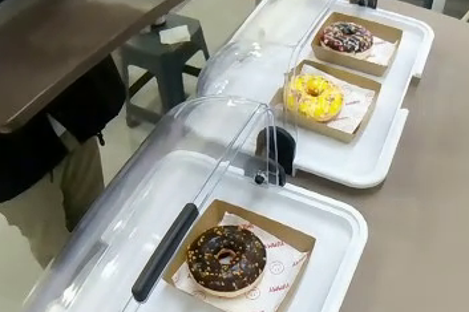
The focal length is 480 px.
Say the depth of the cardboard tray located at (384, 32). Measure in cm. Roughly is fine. 85 cm.
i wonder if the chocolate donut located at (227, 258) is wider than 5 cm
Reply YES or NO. YES.
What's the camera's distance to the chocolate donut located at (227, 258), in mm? 568 mm.
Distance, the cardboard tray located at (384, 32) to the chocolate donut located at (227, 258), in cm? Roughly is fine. 56 cm.
